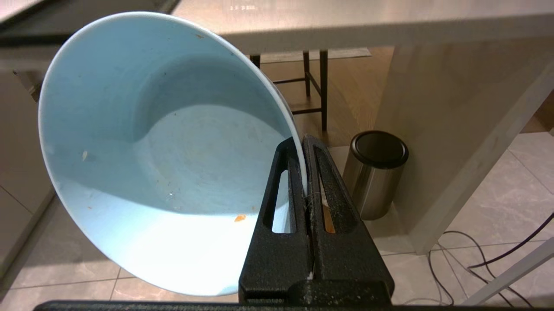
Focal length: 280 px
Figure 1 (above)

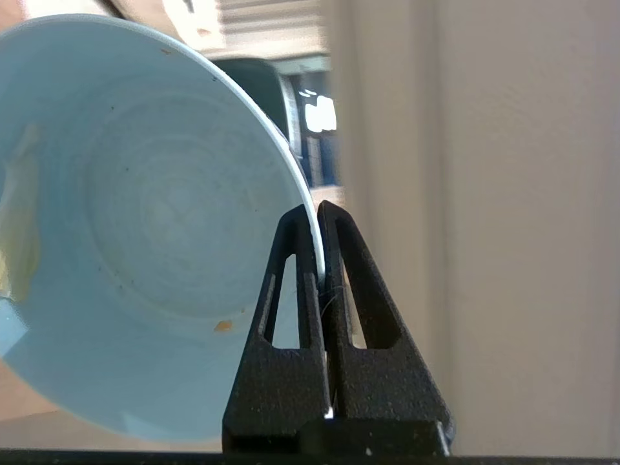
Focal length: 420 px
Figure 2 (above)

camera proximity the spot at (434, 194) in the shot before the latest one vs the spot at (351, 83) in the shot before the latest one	The spot at (434, 194) in the shot before the latest one.
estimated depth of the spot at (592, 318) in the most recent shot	0.241 meters.
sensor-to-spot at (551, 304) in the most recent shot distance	0.268 meters.
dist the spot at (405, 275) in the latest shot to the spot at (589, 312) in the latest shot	0.235 meters.
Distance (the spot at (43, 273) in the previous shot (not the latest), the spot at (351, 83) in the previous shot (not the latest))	1.969 meters.
